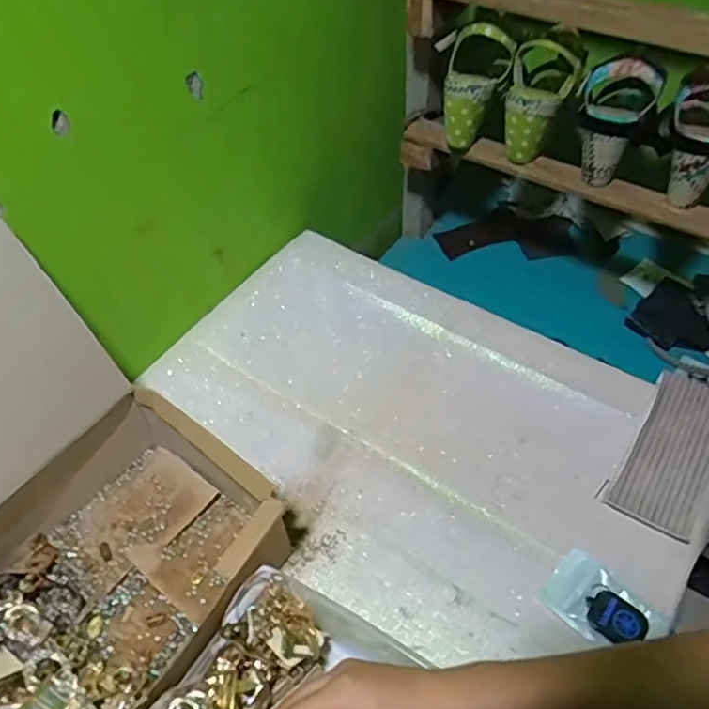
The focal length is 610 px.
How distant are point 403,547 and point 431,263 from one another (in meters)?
0.57

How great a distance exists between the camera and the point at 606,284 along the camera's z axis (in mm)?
945

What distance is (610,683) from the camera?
1.171ft

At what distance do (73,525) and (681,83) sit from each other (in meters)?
0.79

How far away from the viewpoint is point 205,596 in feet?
1.77

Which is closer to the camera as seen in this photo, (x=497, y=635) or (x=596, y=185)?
(x=497, y=635)

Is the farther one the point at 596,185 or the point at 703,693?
the point at 596,185

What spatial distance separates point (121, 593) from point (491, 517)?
361 millimetres

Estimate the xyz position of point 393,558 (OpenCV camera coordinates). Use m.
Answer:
(0.037, 0.196, 0.578)

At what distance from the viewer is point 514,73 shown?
744mm

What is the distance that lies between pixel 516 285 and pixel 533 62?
1.074 feet

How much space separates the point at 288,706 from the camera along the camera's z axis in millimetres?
367

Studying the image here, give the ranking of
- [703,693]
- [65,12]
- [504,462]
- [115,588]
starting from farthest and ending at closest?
1. [504,462]
2. [115,588]
3. [65,12]
4. [703,693]

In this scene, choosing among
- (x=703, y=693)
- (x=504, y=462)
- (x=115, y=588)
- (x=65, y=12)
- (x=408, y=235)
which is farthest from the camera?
(x=408, y=235)

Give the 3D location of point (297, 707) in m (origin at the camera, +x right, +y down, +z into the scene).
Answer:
(-0.035, 0.213, 0.361)

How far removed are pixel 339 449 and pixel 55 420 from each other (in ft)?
0.92

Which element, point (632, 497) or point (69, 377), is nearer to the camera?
point (69, 377)

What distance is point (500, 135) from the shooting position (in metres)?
0.79

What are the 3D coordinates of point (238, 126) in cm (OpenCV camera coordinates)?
(-12.8, -25.2, 67.6)

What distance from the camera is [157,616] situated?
0.55 meters

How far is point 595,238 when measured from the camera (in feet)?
3.44

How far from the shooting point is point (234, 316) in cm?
78.1

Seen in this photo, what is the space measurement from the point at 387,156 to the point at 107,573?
0.72 metres
